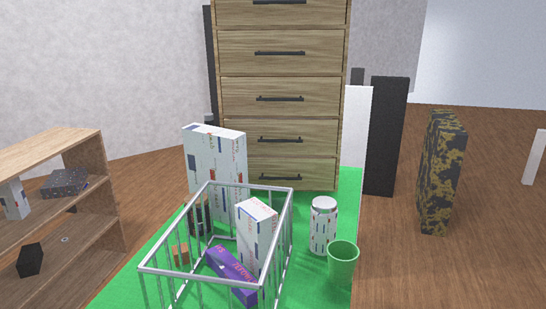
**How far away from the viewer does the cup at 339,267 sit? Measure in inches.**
31.0

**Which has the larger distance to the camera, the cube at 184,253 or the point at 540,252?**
point at 540,252

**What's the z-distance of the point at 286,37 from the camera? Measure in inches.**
39.5

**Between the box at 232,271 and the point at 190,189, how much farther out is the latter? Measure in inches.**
10.4

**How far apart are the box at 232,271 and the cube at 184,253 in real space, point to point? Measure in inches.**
5.7

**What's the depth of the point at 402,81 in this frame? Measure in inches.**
96.8

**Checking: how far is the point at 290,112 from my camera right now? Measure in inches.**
43.1

